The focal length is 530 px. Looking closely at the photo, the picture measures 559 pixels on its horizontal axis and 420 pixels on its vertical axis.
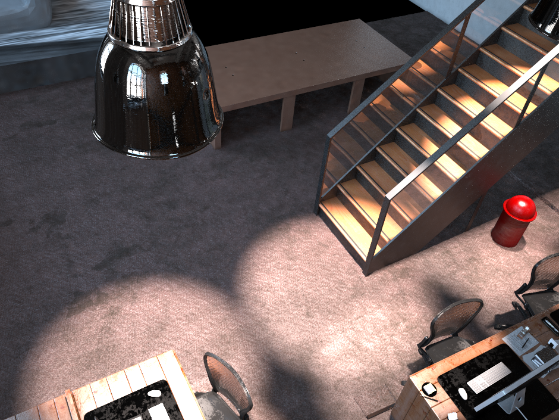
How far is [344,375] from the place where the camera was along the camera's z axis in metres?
5.40

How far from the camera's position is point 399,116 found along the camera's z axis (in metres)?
6.55

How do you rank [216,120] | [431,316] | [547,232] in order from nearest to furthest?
1. [216,120]
2. [431,316]
3. [547,232]

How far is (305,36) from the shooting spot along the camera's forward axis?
9021 millimetres

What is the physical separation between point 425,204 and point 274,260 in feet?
6.21

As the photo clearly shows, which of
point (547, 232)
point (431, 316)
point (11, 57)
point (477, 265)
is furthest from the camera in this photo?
point (11, 57)

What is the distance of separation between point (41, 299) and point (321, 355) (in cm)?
308

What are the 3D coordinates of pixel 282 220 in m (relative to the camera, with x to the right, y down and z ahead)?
(0.04, 0.13, 6.89)

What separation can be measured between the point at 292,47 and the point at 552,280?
5.34m

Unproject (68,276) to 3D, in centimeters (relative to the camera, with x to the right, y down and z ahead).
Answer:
(-240, 75, 600)

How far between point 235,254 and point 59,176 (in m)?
2.74

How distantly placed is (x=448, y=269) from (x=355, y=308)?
138 cm

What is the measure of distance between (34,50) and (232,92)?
11.5ft

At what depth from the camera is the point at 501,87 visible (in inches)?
245

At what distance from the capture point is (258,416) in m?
5.04

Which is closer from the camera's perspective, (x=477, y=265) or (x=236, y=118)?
(x=477, y=265)

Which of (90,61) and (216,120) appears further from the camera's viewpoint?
(90,61)

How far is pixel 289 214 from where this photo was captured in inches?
275

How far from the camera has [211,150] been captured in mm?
7800

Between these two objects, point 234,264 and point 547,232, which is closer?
point 234,264

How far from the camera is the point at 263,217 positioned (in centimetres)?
690

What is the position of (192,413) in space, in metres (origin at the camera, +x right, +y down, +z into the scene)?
(-0.70, 1.64, 4.26)

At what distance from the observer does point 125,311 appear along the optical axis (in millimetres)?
5739
